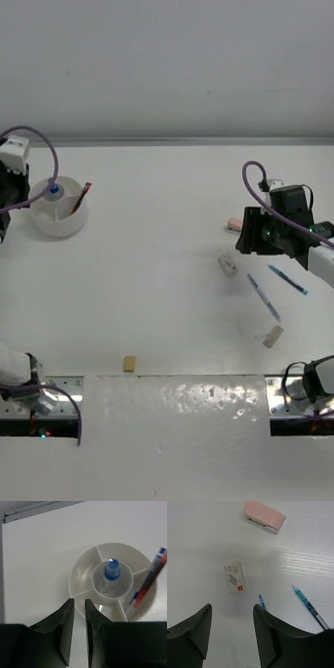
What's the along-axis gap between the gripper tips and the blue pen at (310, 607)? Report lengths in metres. around 0.043m
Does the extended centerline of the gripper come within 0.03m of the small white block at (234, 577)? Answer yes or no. no
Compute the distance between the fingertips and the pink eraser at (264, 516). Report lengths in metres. around 0.143m
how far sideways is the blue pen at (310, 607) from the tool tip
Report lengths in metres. right 0.133m
